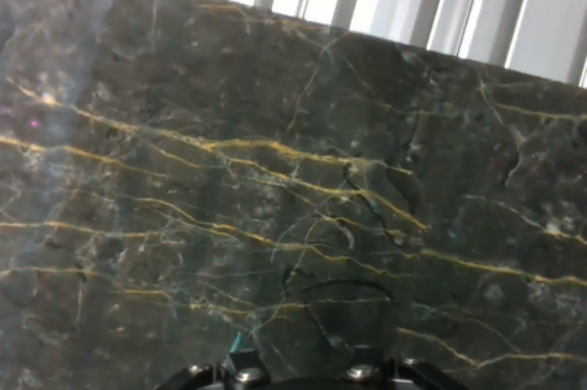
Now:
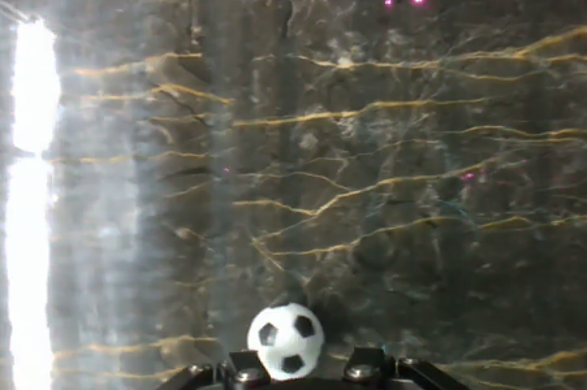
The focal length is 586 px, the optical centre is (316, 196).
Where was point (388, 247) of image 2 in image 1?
[34, 286]
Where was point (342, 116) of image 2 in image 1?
[30, 148]
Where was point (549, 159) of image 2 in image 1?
[206, 247]
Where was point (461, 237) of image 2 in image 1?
[105, 296]
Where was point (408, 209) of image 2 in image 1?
[64, 256]
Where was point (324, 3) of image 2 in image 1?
[46, 35]
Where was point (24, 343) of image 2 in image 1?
out of view
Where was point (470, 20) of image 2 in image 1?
[175, 100]
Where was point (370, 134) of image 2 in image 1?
[51, 174]
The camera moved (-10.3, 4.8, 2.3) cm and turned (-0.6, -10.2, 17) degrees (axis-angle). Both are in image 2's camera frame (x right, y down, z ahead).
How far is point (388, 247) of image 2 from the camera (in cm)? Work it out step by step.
Match in image 1: (34, 286)
Lens distortion: small
Corrected for the turn = (34, 286) rotated by (0.6, 10.2, -17) degrees = (187, 333)
Disparity in x = 187 − 388 = -201 px
Pixels from centre = 187 − 316 = -129 px
Depth = (focal length × move right − pixels from centre × move ahead) ÷ disparity = (586 × (-10.3) − (-129) × 2.3) ÷ (-201) = (-6035.8 − (-296.7)) ÷ (-201) = -5739.1 ÷ (-201) = 28.6 cm
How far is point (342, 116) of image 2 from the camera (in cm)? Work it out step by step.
Match in image 1: (30, 148)
Lens distortion: small
Corrected for the turn = (30, 148) rotated by (0.6, 10.2, -17) degrees = (146, 211)
Disparity in x = 146 − 342 = -196 px
Pixels from centre = 146 − 316 = -170 px
Depth = (focal length × move right − pixels from centre × move ahead) ÷ disparity = (586 × (-10.3) − (-170) × 2.3) ÷ (-196) = (-6035.8 − (-391)) ÷ (-196) = -5644.8 ÷ (-196) = 28.8 cm
